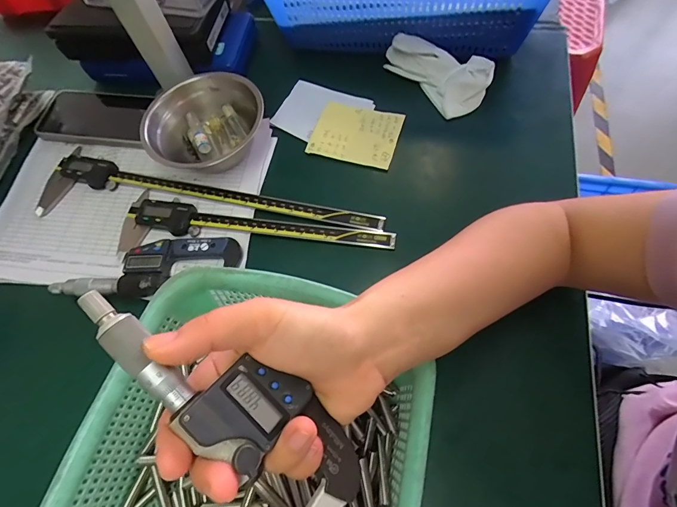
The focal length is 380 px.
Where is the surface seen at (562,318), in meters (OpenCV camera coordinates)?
(0.189, 0.055, 0.319)

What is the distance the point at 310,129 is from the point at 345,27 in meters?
0.12

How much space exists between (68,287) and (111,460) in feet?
0.59

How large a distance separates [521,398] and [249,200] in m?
0.31

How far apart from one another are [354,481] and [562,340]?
0.711 feet

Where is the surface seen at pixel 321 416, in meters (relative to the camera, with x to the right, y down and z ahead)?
(-0.009, 0.088, 0.204)

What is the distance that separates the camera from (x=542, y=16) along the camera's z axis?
1.491 ft

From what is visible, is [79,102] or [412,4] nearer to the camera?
[412,4]

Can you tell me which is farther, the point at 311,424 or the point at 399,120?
the point at 399,120

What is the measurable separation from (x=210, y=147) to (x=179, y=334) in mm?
298

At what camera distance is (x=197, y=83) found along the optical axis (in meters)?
0.39

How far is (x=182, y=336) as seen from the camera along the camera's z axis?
0.17 meters

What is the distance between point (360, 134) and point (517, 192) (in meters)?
0.20

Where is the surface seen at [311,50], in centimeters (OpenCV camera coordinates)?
(-3.3, -25.4, 47.4)

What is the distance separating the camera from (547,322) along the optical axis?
0.32 m

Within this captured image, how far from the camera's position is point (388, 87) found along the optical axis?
17.81 inches

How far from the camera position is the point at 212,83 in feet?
1.30

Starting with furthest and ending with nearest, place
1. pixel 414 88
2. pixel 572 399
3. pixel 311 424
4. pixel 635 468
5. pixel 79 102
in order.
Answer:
1. pixel 79 102
2. pixel 414 88
3. pixel 635 468
4. pixel 572 399
5. pixel 311 424

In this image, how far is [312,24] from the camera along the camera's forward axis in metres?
0.43

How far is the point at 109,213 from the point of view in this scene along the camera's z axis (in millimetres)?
413

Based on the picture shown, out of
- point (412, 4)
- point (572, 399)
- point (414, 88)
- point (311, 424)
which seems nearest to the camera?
point (311, 424)

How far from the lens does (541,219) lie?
269mm

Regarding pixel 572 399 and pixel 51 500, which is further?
pixel 572 399
